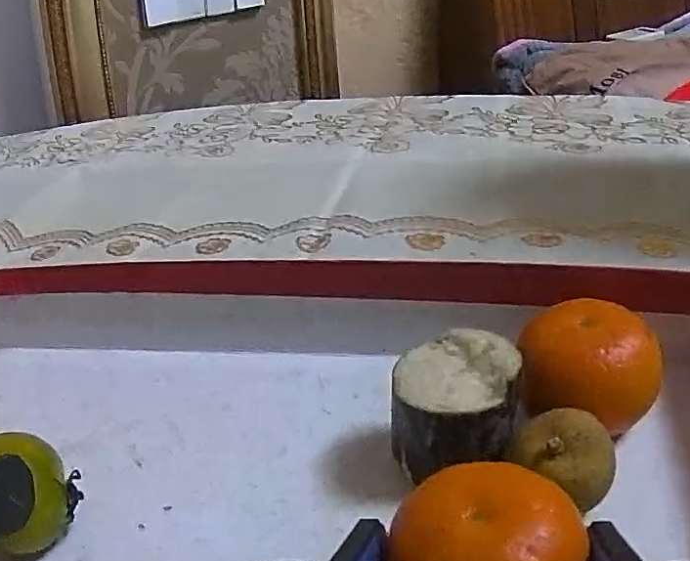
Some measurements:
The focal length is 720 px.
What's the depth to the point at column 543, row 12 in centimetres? 114.1
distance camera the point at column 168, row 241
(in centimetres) 37.5
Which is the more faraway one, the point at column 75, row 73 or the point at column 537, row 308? point at column 75, row 73
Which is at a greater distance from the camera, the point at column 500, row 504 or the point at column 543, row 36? point at column 543, row 36
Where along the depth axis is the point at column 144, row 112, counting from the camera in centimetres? 95.6
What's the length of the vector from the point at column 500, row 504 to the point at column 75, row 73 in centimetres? 88.3
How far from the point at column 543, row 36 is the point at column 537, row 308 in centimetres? 104.0
